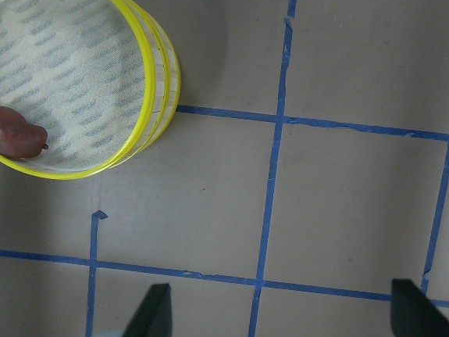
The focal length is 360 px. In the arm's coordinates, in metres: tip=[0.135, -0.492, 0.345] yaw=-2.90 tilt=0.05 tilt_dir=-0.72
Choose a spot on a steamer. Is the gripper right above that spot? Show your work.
Steamer: pixel (161, 89)
Going straight down, the gripper lands at: (267, 182)
Error right in the picture ≈ -0.116 m
Error up in the picture ≈ 0.118 m
Picture right, in the arm's axes = (cos(yaw), sin(yaw)) = (cos(-2.90), sin(-2.90)) = (-0.971, -0.239)
Picture up, in the arm's axes = (-sin(yaw), cos(yaw)) = (0.239, -0.971)
Move = error right × picture right + error up × picture up = -0.116 × (-0.971, -0.239) + 0.118 × (0.239, -0.971) = (0.141, -0.087) m
New position = tip + move = (0.135, -0.492) + (0.141, -0.087) = (0.276, -0.579) m
Length of the move = √(0.141² + (-0.087)²) = 0.166 m
Lined up (within 0.02 m)? 0.166 ≥ 0.02, so no
